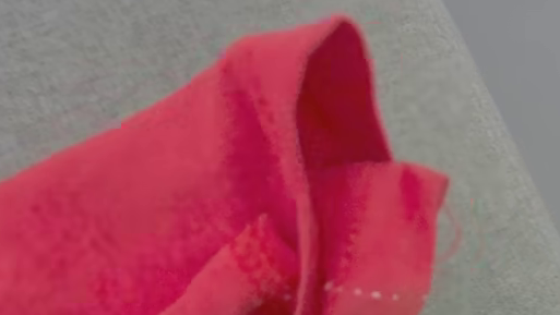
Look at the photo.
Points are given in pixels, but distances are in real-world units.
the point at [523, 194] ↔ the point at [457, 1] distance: 375 mm
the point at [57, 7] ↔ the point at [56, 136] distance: 52 mm
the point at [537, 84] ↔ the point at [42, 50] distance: 494 mm
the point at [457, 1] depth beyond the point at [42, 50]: 361 mm
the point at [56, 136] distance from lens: 206 mm
